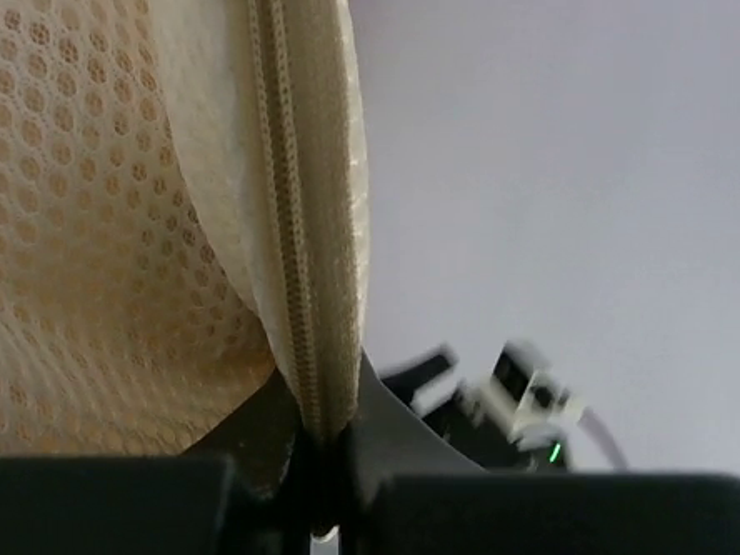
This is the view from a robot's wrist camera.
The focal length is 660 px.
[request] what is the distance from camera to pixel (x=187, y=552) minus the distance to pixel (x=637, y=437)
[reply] I'd say -93.2 cm.
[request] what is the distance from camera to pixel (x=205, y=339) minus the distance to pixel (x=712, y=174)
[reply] I'd say -68.4 cm.
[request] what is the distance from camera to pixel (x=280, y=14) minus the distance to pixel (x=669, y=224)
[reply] I'd say -79.4 cm.
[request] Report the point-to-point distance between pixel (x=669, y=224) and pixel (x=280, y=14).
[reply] The distance is about 88.9 cm.
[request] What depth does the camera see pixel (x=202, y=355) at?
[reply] Around 15.6 cm.
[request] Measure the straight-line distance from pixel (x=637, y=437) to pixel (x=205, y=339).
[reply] Somewhere around 93.6 cm.
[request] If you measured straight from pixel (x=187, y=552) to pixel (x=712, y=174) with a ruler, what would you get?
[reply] Roughly 93.0 cm.
